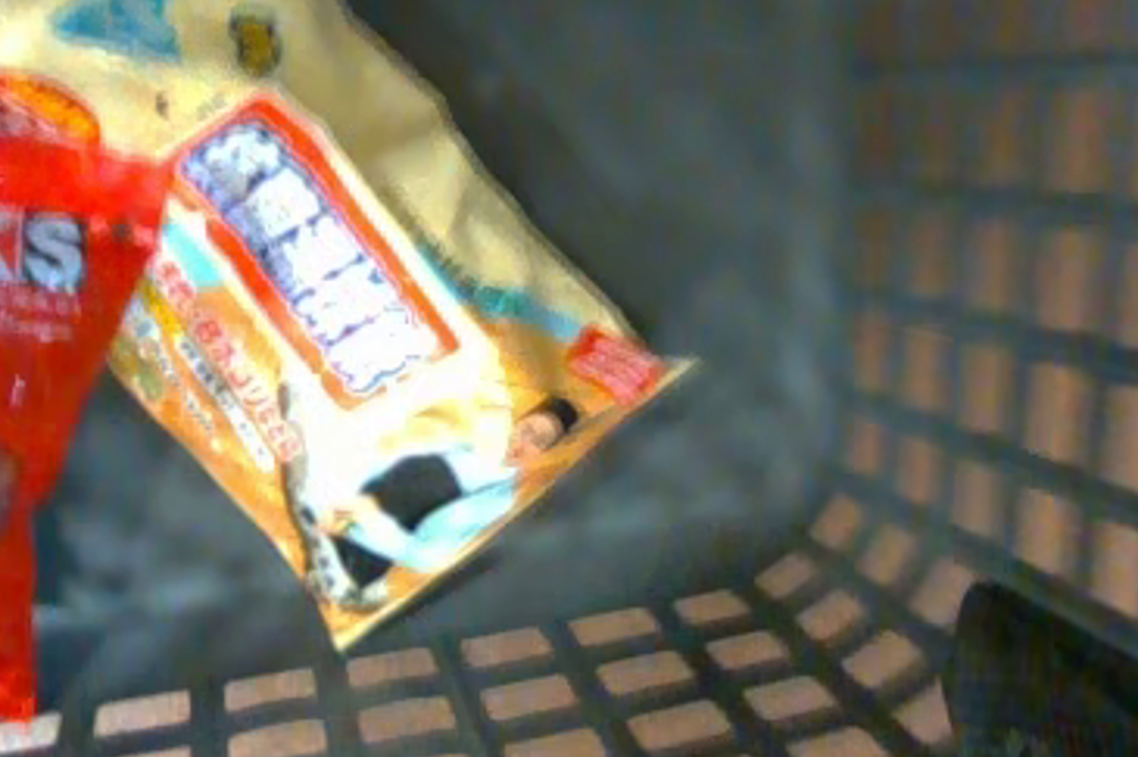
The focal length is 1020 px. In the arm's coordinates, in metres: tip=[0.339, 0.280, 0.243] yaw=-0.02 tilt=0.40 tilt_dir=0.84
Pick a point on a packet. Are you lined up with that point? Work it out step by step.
Packet: pixel (375, 353)
Going straight down, the gripper lands at: (273, 311)
Error right in the picture ≈ 0.025 m
Error up in the picture ≈ -0.011 m
Picture right, in the arm's axes = (cos(yaw), sin(yaw)) = (cos(-0.02), sin(-0.02)) = (1.000, -0.020)
Picture up, in the arm's axes = (-sin(yaw), cos(yaw)) = (0.020, 1.000)
Move = error right * picture right + error up * picture up = 0.025 * (1.000, -0.020) + (-0.011) * (0.020, 1.000) = (0.025, -0.011) m
Target = tip + move = (0.339, 0.280) + (0.025, -0.011) = (0.364, 0.269) m
Length of the move = sqrt(0.025^2 + (-0.011)^2) = 0.027 m
Lined up (within 0.02 m)? 0.027 >= 0.02, so no
